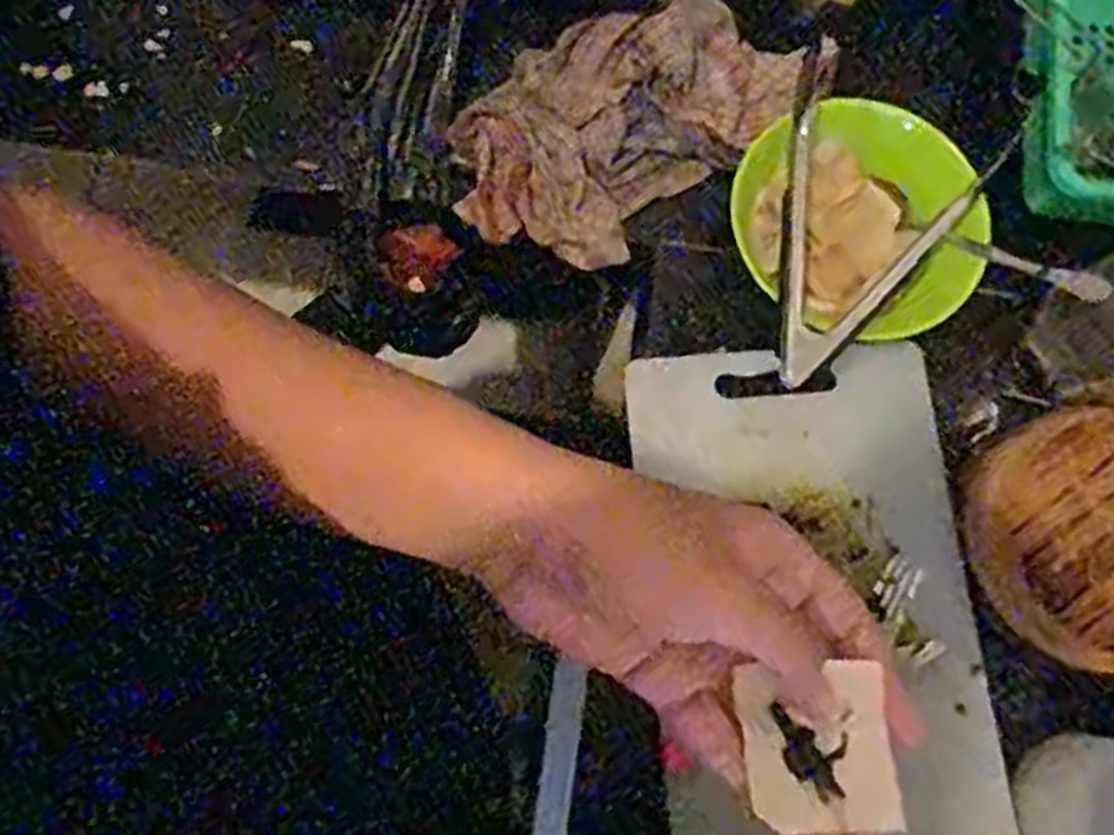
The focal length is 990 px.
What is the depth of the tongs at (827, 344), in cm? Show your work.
Endpoints: (825, 38), (787, 390)
Real size ≈ 20.7 cm
Size in the image = √((825 − 787)² + (390 − 38)²) = 354 px
Depth = focal length × real size / size in the image = 990 × 20.7 / 354 = 57.9 cm
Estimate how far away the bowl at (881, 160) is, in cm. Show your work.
Endpoints: (729, 217), (991, 217)
Real size ≈ 16.5 cm
Size in the image = 991 − 729 = 262 px
Depth = focal length × real size / size in the image = 990 × 16.5 / 262 = 62.3 cm
